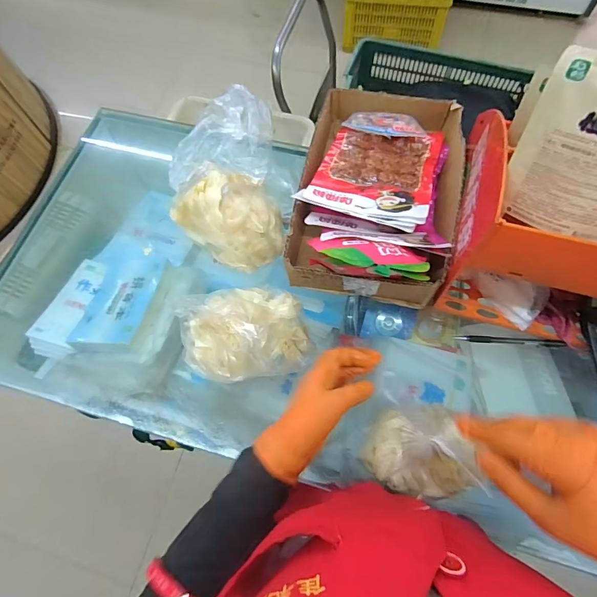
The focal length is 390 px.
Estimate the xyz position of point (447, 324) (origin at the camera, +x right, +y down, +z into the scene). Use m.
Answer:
(0.261, 0.045, 0.679)

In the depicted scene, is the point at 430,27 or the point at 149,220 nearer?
the point at 149,220

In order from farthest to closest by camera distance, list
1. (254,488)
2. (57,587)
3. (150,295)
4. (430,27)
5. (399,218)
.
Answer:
1. (430,27)
2. (57,587)
3. (150,295)
4. (399,218)
5. (254,488)

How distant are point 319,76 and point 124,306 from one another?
1102 millimetres

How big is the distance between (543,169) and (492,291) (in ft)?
0.74

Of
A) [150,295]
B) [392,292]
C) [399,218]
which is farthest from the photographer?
[150,295]

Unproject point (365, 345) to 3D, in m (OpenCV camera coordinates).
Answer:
(0.119, 0.084, 0.687)

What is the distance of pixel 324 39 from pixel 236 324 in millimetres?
1211

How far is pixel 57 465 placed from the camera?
5.217ft

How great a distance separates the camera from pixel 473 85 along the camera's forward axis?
1.22m

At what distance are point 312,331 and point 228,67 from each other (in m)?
2.26

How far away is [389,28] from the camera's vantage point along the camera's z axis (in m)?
2.06

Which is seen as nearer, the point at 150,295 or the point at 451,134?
the point at 451,134

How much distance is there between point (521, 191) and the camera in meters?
0.39

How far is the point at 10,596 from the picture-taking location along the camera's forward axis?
52.85 inches

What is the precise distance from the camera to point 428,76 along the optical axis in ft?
4.10

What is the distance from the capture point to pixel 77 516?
5.118 ft

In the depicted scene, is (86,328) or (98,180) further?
(98,180)

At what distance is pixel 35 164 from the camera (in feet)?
5.74

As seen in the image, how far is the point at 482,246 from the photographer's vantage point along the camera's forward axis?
415 millimetres

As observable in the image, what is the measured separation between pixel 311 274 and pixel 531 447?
34.0 cm

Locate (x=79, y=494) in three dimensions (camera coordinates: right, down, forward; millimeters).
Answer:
(-898, 803, 1595)

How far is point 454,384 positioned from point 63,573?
1.67 metres
